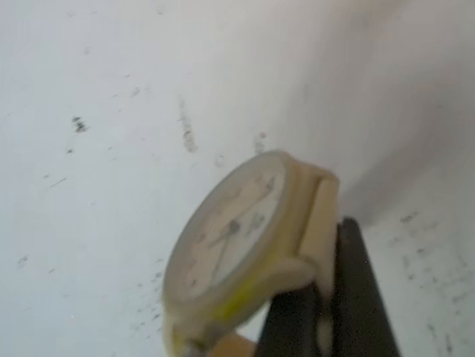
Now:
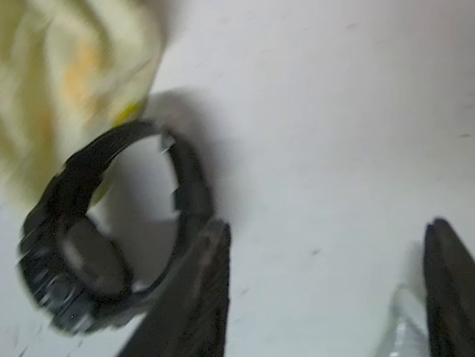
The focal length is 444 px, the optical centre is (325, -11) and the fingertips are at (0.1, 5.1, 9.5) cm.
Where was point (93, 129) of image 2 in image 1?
out of view
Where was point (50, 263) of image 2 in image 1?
out of view
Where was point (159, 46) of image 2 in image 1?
out of view
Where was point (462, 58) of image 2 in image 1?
[129, 266]
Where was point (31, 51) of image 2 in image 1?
out of view
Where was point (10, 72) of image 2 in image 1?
out of view
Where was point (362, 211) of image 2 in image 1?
out of view
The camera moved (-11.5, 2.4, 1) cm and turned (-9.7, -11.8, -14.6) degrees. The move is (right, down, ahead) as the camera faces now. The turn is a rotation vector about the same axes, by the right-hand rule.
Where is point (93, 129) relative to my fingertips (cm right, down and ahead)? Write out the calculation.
In image 1: out of view, so can't triangulate
Depth by eye ≈ 22.7 cm
Right of the camera ≈ -11.9 cm
Down from the camera ≈ 6.7 cm
Offset = (right, down, depth) - fingertips = (-11.9, 6.7, 22.7) - (0.1, 5.1, 9.5) = (-12.0, 1.6, 13.2) cm
If I closed now, would that point be between the fingertips? no
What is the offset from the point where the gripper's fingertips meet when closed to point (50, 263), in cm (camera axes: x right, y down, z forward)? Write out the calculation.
In image 1: out of view, so can't triangulate
Depth by eye ≈ 17.7 cm
Right of the camera ≈ -11.0 cm
Down from the camera ≈ 10.2 cm
Offset = (right, down, depth) - fingertips = (-11.0, 10.2, 17.7) - (0.1, 5.1, 9.5) = (-11.1, 5.1, 8.2) cm
If I closed now, would that point be between the fingertips? no
